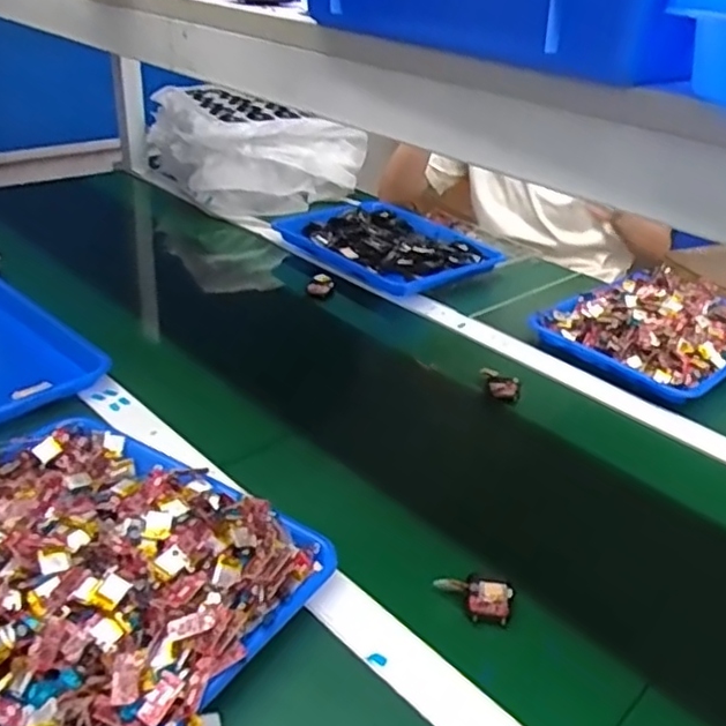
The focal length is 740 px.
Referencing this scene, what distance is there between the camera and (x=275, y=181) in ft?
4.477

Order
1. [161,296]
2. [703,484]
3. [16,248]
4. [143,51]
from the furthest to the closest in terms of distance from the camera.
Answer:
[161,296], [16,248], [703,484], [143,51]

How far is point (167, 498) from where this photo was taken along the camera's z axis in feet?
2.029

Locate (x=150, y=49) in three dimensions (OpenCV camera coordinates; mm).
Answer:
(-163, -243, 571)

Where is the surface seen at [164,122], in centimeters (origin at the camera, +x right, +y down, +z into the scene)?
(-36.4, -44.5, 137.2)

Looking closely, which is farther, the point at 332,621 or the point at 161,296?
the point at 161,296

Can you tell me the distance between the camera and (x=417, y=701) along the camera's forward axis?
51.1 centimetres

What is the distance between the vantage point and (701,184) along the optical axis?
0.989 feet

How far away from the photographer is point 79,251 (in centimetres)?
139.4

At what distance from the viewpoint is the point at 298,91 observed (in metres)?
0.466

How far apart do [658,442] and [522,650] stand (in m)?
0.309

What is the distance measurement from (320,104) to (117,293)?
115.6cm

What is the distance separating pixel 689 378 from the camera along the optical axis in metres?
0.839

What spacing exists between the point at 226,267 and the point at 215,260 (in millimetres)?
28

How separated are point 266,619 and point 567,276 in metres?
0.764

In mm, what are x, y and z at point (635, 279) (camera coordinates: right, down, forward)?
(380, -116, 991)

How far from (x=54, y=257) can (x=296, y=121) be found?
490 mm

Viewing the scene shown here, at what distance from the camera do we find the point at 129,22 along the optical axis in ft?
1.862

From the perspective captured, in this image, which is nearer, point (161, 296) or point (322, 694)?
point (322, 694)

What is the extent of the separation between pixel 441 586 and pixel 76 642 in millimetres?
258

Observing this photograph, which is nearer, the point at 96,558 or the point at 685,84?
the point at 685,84

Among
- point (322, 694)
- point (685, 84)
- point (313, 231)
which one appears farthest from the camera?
point (313, 231)

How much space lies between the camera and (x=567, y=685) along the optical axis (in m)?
0.529
